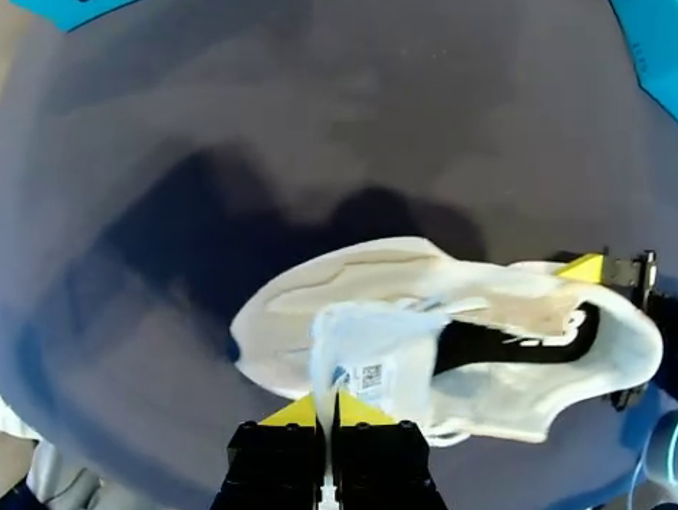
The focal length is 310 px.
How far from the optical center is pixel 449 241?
218mm

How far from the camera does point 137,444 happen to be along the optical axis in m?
0.245

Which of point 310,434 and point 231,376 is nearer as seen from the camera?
point 310,434

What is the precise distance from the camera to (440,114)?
211 mm

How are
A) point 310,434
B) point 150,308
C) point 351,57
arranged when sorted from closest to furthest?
1. point 310,434
2. point 351,57
3. point 150,308

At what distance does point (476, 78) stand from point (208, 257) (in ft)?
0.871

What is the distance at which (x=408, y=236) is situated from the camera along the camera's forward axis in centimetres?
21.9

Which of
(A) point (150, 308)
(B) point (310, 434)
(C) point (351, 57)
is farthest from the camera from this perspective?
(A) point (150, 308)

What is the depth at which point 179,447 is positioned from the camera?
0.242 meters

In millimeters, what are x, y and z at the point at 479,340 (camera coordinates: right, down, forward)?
(98, 58, 191)

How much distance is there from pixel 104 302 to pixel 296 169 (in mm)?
225

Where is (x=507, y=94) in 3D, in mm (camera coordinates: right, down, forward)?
(144, -139, 207)

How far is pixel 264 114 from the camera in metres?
0.215

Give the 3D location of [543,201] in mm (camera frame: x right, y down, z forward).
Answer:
(172, -48, 213)

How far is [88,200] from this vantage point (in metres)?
0.224

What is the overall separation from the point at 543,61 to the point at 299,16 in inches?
9.07

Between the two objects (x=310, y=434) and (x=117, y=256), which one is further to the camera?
(x=117, y=256)

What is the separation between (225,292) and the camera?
22.6cm

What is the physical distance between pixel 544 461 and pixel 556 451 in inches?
0.71

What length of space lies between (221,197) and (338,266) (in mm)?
113

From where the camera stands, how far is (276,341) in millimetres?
159

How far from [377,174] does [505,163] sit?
0.107m
